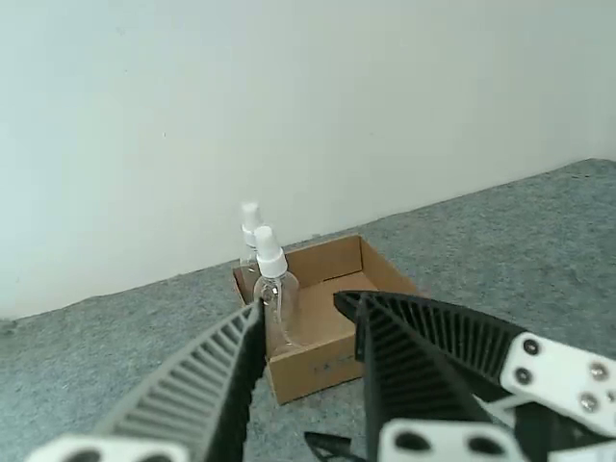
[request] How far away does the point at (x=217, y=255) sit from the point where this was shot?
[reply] 0.677 m
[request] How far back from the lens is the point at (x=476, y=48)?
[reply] 0.674 m
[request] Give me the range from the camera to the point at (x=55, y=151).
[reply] 0.536 m
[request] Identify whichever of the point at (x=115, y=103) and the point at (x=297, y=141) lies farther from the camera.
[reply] the point at (x=297, y=141)
